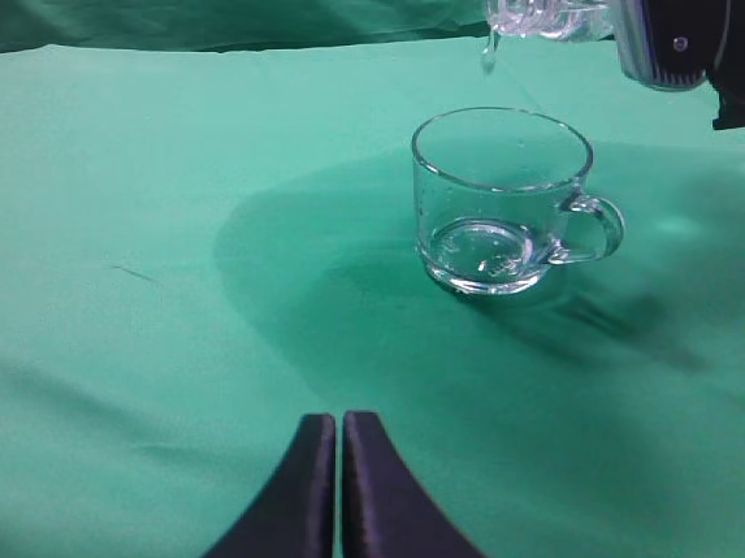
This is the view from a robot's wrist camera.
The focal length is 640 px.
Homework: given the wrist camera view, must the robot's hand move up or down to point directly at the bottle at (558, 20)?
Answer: Up.
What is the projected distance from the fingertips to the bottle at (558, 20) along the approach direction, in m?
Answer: About 0.222 m.
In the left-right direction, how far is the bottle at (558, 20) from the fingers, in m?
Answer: 0.101 m to the right.
